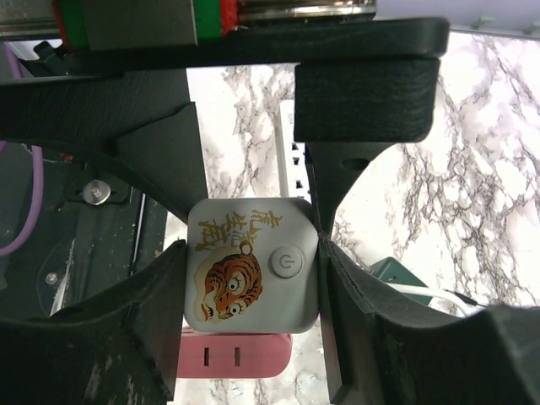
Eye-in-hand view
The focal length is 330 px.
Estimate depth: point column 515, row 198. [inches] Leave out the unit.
17
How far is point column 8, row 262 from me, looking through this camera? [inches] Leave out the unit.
13
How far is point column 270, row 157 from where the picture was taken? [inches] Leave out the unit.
17
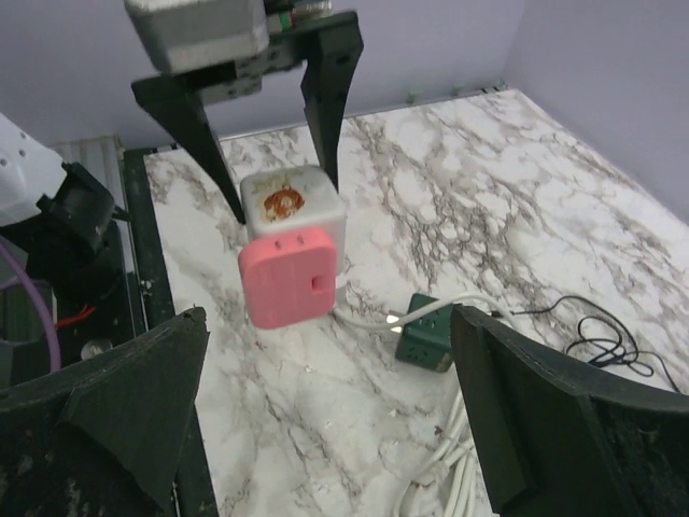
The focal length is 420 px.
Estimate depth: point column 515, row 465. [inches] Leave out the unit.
4
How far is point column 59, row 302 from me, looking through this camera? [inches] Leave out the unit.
18
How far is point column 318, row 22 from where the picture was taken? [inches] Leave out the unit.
8
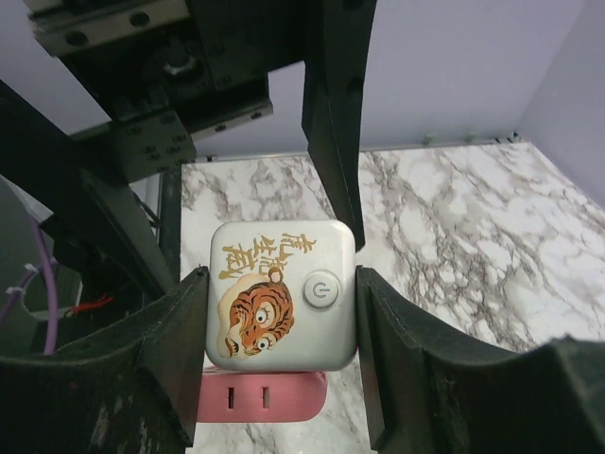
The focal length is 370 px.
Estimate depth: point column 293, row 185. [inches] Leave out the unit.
25
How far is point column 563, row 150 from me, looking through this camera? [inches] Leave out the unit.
28
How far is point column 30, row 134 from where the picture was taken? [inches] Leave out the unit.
4
